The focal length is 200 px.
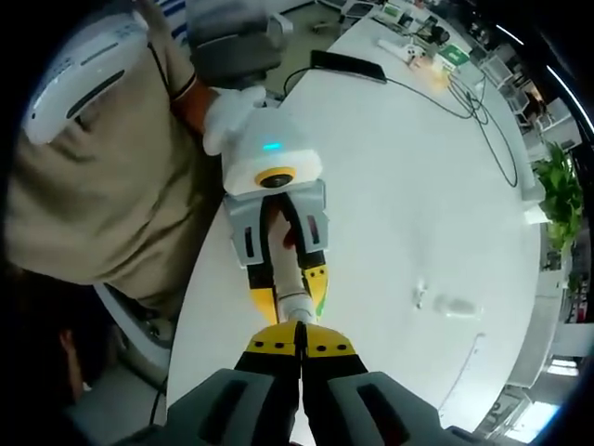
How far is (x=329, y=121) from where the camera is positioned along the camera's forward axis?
0.886 ft

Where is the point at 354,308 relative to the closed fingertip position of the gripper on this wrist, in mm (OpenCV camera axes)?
(52, 45, 109)

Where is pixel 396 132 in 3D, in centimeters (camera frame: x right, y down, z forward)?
(16.2, -17.2, 29.1)

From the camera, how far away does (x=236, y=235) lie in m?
0.164

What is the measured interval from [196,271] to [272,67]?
987 mm

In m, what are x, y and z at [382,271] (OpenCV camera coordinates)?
(0.106, 0.056, 0.250)

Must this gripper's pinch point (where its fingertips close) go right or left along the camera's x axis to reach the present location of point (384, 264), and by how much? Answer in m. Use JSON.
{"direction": "right", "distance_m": 0.097}

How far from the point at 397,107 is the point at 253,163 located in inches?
14.09

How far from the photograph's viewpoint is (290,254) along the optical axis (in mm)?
232

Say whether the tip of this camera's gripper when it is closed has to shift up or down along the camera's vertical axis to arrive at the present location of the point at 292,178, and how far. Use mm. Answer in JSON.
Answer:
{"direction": "up", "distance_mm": 90}

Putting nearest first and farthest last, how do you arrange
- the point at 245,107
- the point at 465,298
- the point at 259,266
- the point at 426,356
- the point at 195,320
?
the point at 245,107 → the point at 259,266 → the point at 195,320 → the point at 426,356 → the point at 465,298

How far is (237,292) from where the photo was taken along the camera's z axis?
214 millimetres

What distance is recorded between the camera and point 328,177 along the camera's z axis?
0.835 feet

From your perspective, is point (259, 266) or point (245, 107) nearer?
point (245, 107)

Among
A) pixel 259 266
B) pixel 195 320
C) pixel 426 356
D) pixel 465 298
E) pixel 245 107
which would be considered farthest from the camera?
pixel 465 298

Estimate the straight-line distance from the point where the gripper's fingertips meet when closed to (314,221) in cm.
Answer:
7.9

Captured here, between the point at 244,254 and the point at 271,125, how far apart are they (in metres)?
0.107

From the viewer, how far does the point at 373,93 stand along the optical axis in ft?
0.983

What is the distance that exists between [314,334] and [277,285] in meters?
0.144

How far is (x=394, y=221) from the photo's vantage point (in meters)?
0.263

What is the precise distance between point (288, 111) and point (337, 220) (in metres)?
0.182

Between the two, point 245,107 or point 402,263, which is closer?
point 245,107

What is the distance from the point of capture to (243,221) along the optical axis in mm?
166

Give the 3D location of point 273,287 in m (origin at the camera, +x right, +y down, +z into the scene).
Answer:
(-0.027, 0.050, 0.167)

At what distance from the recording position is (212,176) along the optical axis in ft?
0.953

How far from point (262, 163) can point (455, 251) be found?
35.1cm

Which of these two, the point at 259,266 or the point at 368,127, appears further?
the point at 368,127
